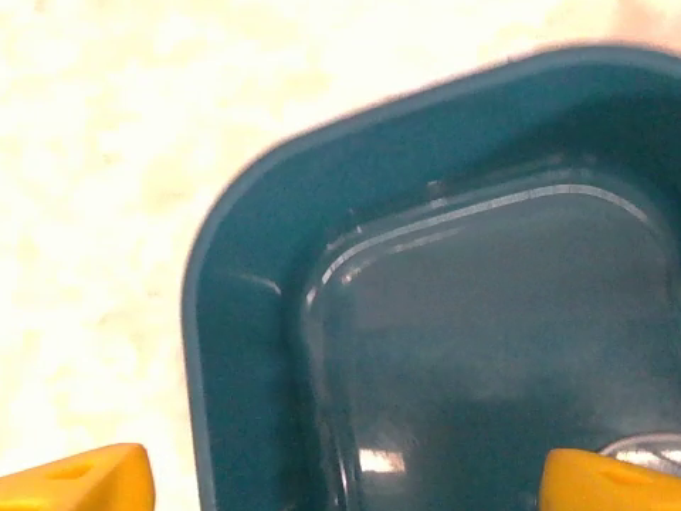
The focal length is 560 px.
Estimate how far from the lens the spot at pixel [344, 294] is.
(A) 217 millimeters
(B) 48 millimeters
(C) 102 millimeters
(A)
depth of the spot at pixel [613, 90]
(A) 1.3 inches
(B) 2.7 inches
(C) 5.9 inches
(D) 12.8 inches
(C)
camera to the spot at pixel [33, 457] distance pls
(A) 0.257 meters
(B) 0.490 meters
(A)
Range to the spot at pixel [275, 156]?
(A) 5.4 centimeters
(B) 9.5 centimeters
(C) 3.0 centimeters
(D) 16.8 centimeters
(D)
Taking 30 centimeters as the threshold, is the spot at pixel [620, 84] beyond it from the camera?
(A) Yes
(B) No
(B)
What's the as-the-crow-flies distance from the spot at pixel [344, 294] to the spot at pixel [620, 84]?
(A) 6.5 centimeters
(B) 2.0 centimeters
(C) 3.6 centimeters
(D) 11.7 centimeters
(D)
